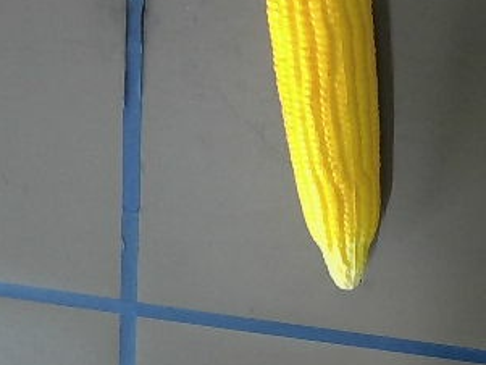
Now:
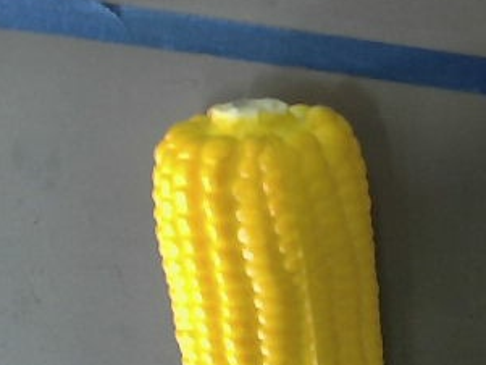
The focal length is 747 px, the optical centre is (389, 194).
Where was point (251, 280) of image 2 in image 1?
[313, 26]
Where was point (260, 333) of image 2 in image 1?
[317, 54]
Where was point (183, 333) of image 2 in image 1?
[278, 60]
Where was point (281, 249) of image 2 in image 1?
[328, 11]
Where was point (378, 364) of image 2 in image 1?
[375, 89]
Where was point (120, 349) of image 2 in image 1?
[237, 95]
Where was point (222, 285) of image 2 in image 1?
[299, 29]
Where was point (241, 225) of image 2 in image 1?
out of view
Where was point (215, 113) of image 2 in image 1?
out of view
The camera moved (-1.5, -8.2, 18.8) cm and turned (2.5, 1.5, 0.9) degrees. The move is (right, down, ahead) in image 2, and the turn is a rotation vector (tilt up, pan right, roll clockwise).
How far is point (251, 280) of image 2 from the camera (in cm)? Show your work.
In image 1: (313, 26)
Lens distortion: small
With the camera's turn undone = (313, 26) rotated by (-2.5, -1.5, -0.9) degrees = (292, 61)
Parallax in y = 61 - 280 = -219 px
Pixels from centre = 61 - 194 = -133 px
Depth = (focal length * move down - pixels from centre * move ahead) / parallax = (747 * (-8.2) - (-133) * 18.8) / (-219) = (-6125.4 - (-2500.4)) / (-219) = -3625 / (-219) = 16.6 cm
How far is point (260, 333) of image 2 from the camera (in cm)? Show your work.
In image 1: (317, 54)
Lens distortion: small
With the camera's turn undone = (317, 54) rotated by (-2.5, -1.5, -0.9) degrees = (296, 88)
Parallax in y = 88 - 333 = -245 px
Pixels from centre = 88 - 194 = -106 px
Depth = (focal length * move down - pixels from centre * move ahead) / parallax = (747 * (-8.2) - (-106) * 18.8) / (-245) = (-6125.4 - (-1992.8)) / (-245) = -4132.6 / (-245) = 16.9 cm
